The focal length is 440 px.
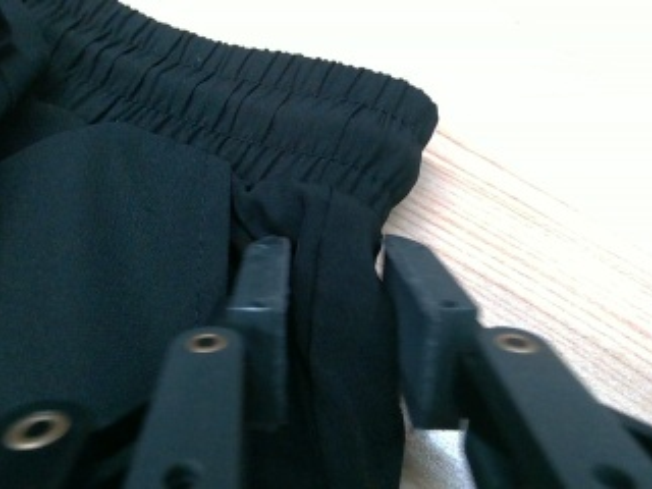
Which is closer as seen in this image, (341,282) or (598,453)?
(598,453)

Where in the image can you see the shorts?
(102,204)

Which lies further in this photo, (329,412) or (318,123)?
(318,123)

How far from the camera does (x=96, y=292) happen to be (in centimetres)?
9.1

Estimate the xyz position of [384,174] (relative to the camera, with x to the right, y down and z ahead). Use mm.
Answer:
(15, -19, 121)

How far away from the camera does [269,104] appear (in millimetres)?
135

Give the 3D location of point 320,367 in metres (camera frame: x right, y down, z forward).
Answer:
(-0.001, 0.024, 0.086)

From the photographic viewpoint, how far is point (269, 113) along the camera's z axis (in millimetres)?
133

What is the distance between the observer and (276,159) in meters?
0.129

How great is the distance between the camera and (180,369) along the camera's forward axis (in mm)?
61

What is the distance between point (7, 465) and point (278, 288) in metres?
0.045

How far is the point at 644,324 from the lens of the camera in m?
0.125

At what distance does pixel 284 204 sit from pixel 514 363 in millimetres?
67

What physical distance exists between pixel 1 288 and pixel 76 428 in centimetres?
5.4

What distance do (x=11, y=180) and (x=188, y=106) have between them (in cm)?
5.7

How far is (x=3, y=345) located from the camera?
8.4 cm

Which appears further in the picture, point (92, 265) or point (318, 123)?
point (318, 123)

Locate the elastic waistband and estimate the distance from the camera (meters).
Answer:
[276, 100], 0.137 meters

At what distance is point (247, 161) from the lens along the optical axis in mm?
129
